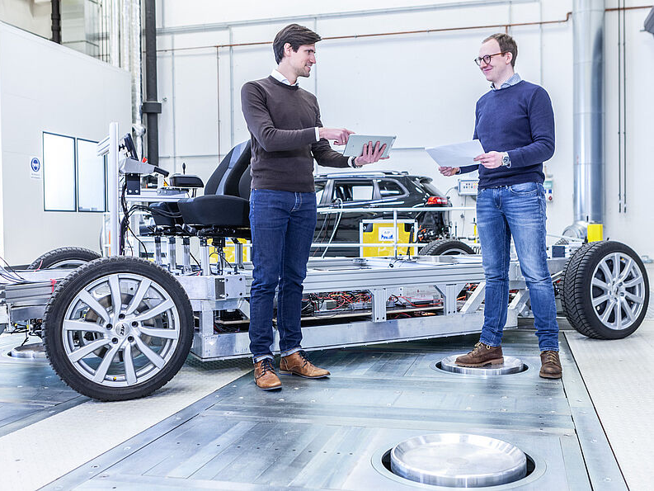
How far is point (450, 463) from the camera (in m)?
2.018
